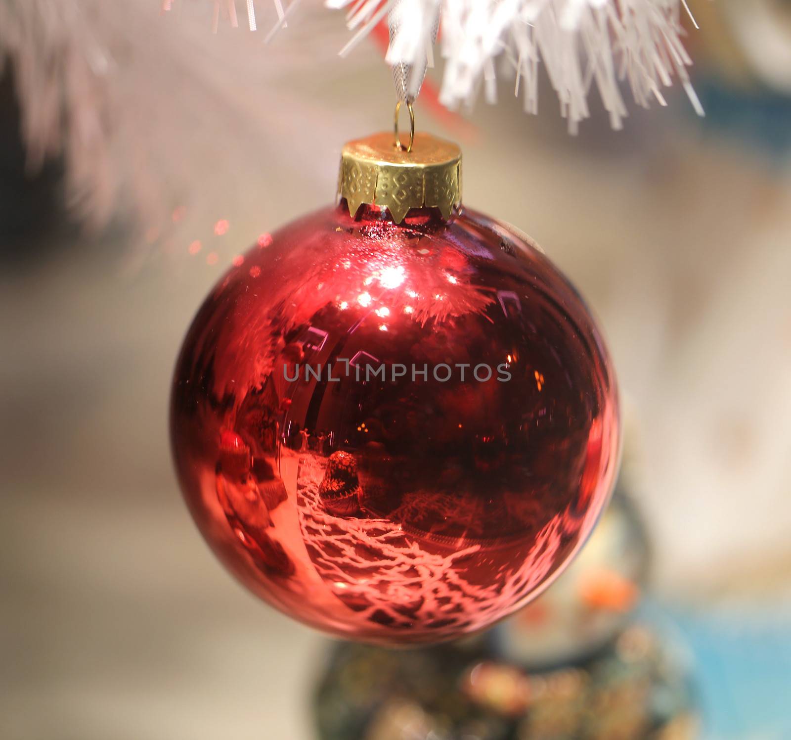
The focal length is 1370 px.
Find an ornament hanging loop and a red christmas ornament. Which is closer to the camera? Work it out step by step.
Ornament hanging loop: pixel (411, 126), depth ≈ 21.5 cm
Red christmas ornament: pixel (396, 411), depth ≈ 19.5 cm
Depths: 19.5 < 21.5
Closer: red christmas ornament
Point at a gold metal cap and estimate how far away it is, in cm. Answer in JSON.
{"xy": [401, 173], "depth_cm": 20.8}
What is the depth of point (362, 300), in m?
0.199
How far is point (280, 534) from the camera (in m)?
0.207
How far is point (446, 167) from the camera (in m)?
0.212
